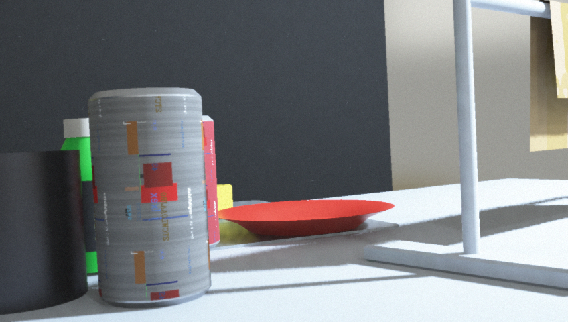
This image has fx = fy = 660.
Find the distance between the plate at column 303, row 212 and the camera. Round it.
71 cm

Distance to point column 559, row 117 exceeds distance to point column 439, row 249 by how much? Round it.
8 cm

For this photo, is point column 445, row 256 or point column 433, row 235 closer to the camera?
point column 445, row 256

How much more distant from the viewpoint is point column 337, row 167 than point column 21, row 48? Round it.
32 cm

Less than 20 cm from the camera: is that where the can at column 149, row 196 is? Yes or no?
no

